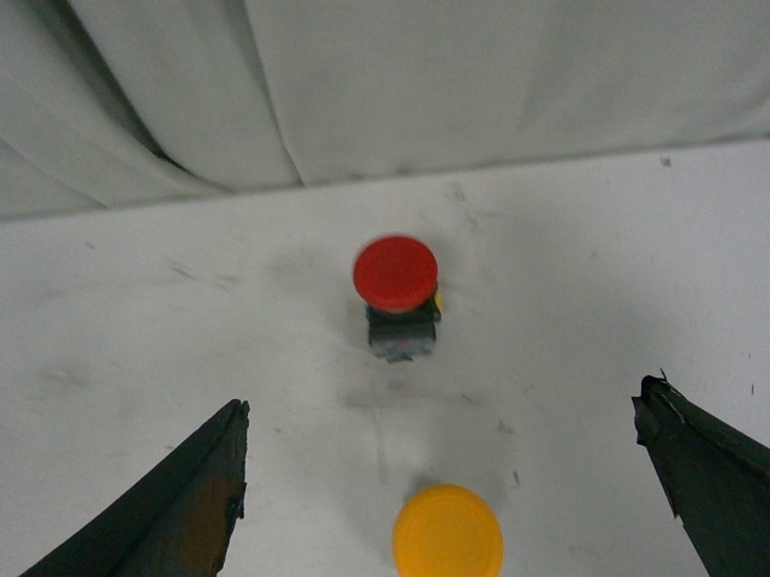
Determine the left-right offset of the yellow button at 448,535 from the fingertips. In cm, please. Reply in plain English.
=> Centering the tool tip on the yellow button at 448,535 calls for a sideways translation of 1.3 cm to the right.
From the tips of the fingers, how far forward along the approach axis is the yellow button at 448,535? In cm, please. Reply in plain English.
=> Measured along the approach axis, the fingertips are short of the yellow button at 448,535 by 2.5 cm.
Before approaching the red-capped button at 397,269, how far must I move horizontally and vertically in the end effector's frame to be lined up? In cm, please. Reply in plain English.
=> In the gripper's frame, pointing the fingers straight at the red-capped button at 397,269 calls for a shift of 0.3 cm to the left and 2.8 cm down.
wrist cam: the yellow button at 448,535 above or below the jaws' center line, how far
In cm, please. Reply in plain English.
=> Relative to where the jaws point in the wrist view, the yellow button at 448,535 is 8.4 cm down.
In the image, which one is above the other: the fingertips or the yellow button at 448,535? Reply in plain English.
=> The fingertips appear above the yellow button at 448,535 in the image.
